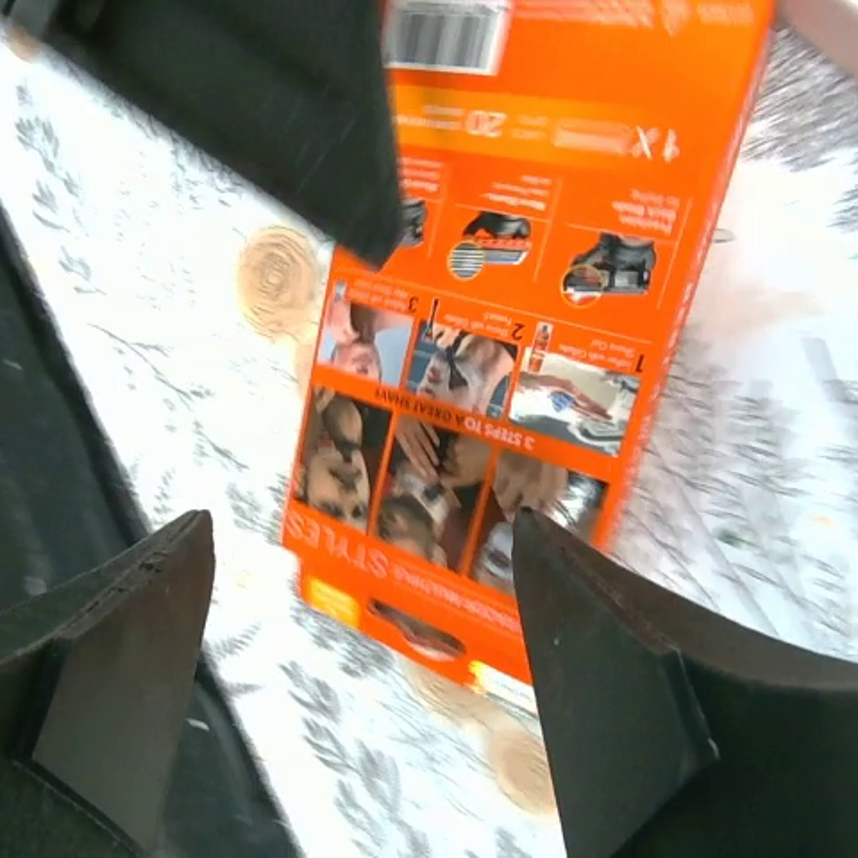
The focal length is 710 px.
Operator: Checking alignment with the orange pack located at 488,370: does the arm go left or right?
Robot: Right
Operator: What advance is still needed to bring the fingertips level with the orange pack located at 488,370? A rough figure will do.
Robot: 5 centimetres
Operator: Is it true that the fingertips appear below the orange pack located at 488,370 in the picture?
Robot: Yes
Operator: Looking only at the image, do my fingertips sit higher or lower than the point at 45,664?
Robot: Higher
